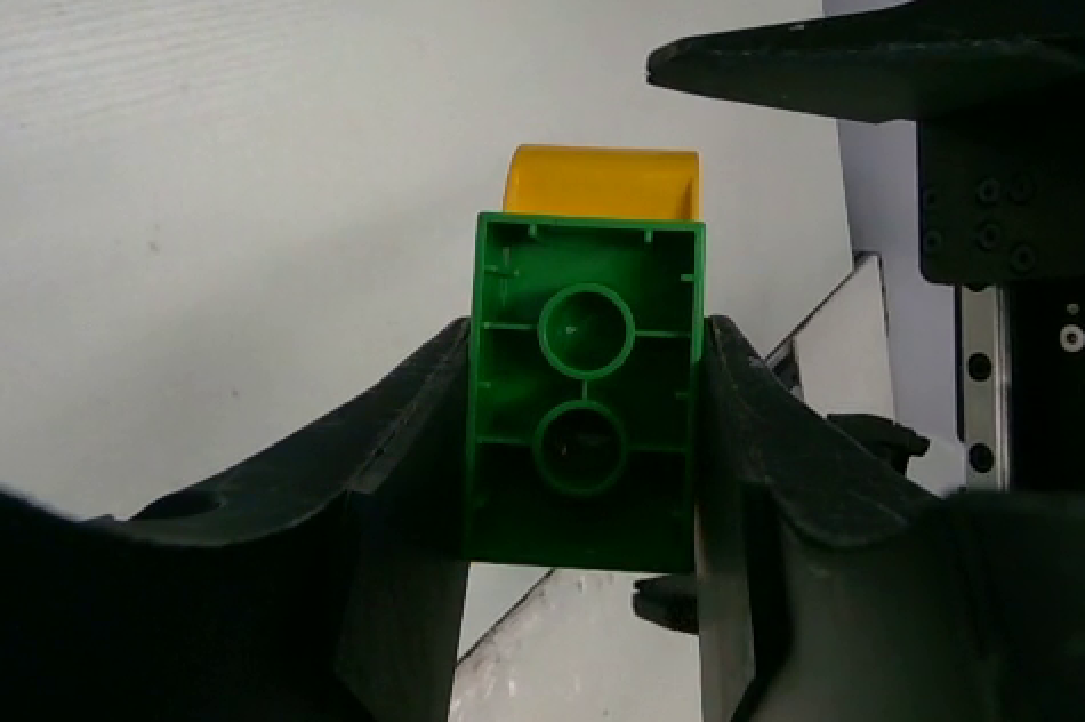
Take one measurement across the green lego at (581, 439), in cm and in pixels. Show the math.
True size ≈ 4.8 cm
Edges: (575, 565), (592, 221)
Size in the image = √((592 − 575)² + (565 − 221)²) = 344 px
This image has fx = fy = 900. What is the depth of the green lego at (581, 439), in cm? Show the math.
Distance from the camera = focal length × true size ÷ size in the image = 900 × 4.8 ÷ 344 = 12.6 cm
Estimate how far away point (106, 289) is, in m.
0.32
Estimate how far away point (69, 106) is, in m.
0.30
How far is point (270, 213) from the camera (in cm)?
36.5
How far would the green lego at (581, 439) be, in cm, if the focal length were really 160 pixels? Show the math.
Distance from the camera = focal length × true size ÷ size in the image = 160 × 4.8 ÷ 344 = 2.2 cm
